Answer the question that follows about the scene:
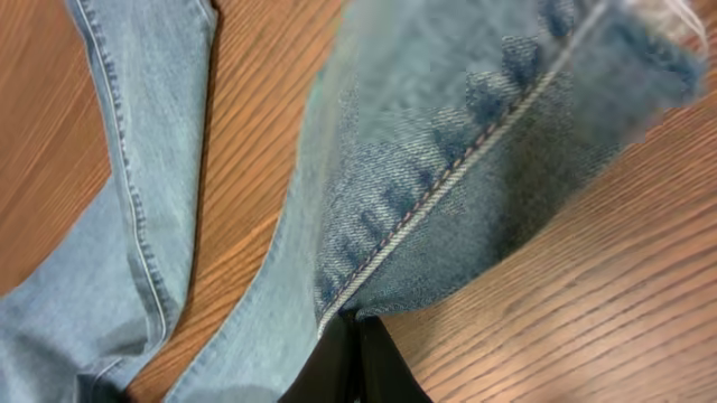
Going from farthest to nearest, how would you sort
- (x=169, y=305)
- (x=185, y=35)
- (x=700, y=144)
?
1. (x=169, y=305)
2. (x=185, y=35)
3. (x=700, y=144)

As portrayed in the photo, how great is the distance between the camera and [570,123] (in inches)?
8.96

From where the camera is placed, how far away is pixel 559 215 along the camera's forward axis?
0.247m

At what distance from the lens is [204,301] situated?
36.0 centimetres

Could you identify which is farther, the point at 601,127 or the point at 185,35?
the point at 185,35

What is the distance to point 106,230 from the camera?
0.383 m

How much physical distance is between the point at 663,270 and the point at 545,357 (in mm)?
99

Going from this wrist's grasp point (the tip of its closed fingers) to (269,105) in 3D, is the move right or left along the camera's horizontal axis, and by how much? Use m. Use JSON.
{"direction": "left", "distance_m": 0.071}

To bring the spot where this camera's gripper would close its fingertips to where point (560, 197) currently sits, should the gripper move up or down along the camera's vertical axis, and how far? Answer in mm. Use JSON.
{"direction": "up", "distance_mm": 37}

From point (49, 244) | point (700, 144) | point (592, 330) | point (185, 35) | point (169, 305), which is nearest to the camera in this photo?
point (700, 144)

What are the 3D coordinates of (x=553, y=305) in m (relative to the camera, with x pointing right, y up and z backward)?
(0.143, -0.075, -0.259)

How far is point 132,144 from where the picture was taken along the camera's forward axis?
0.338 metres

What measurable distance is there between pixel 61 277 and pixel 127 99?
0.242 m

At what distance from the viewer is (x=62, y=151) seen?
0.384 meters

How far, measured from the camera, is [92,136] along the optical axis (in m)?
0.368

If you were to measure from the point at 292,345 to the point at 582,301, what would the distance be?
0.240 metres

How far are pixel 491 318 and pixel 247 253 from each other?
0.705 feet

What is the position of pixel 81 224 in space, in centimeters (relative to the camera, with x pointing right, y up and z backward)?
(-30.0, -2.7, -39.4)

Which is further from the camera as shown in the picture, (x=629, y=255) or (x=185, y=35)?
(x=185, y=35)

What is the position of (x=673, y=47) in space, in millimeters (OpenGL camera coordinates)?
(187, 89, -211)

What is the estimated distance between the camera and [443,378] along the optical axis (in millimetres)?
295

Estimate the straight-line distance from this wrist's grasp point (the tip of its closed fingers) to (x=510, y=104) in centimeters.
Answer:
18.6

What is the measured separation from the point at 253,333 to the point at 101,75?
0.941 ft

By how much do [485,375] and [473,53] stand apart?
0.784 ft

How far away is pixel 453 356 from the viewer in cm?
28.9

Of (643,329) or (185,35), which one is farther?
(185,35)

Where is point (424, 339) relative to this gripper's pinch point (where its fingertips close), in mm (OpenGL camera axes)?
(56, -79, -199)
